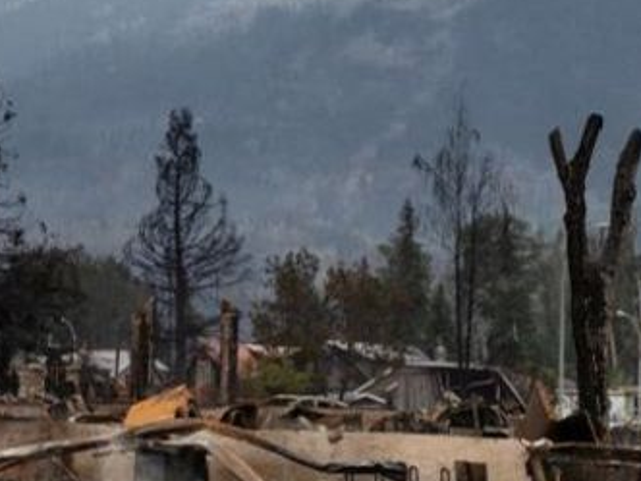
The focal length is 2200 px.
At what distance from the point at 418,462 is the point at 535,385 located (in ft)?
20.5

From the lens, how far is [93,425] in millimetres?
22402

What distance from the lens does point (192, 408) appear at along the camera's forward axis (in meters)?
22.6

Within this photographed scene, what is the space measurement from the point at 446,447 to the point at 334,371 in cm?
5141

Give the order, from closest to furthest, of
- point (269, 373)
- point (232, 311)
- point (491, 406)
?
point (491, 406) → point (232, 311) → point (269, 373)

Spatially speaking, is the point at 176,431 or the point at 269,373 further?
the point at 269,373

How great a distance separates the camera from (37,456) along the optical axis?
19.7 metres

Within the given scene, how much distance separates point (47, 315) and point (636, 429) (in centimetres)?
1857

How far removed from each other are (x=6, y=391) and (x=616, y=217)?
22464 millimetres

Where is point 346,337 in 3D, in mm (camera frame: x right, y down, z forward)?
(923, 3395, 77604)

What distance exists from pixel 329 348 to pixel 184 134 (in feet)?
44.6

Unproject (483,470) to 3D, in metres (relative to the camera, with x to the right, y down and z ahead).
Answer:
(1.49, 2.10, 20.17)

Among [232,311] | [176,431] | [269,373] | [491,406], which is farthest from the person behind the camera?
[269,373]

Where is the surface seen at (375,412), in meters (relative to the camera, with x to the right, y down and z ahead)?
(0.69, 2.16, 27.73)

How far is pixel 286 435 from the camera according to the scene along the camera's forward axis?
19.4 metres

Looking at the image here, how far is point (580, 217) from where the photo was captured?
30739 millimetres

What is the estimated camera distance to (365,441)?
19581mm

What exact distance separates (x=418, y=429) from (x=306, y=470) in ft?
23.2

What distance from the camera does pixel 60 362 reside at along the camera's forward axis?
47.5m

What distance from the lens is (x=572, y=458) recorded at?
2166 centimetres

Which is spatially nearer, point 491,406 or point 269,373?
point 491,406

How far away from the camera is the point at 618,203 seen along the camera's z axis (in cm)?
3209

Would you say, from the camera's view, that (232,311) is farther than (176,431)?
Yes
